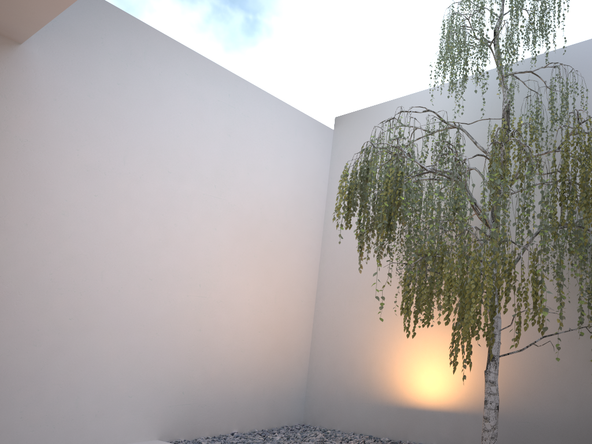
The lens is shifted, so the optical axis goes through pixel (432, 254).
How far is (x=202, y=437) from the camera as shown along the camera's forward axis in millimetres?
4000

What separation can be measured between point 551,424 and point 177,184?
11.6 feet

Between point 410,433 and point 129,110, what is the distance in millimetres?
3477

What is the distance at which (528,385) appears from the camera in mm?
3762

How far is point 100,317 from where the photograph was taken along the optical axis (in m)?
3.46

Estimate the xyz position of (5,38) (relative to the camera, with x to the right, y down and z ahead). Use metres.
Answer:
(-2.75, -1.38, 3.09)

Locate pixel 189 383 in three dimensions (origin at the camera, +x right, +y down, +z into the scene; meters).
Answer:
(-1.97, 1.05, 3.98)

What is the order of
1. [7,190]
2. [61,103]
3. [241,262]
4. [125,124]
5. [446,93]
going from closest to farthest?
[7,190] → [61,103] → [125,124] → [241,262] → [446,93]

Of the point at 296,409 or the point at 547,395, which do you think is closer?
the point at 547,395

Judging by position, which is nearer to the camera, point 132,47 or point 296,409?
point 132,47

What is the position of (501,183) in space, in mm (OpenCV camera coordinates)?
(361, -383, 2607)

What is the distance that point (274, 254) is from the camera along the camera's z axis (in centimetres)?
478

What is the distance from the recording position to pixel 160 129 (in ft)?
12.8

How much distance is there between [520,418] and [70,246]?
347 cm

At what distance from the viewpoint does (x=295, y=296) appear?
497cm

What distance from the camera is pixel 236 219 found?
444cm

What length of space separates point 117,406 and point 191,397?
0.56 meters

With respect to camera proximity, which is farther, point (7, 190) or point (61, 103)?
point (61, 103)

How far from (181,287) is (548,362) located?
3009mm

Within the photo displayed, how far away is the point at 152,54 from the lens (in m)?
3.88

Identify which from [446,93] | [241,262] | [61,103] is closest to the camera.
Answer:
[61,103]

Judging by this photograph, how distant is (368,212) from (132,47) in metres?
2.42

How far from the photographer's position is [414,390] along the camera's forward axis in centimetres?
431
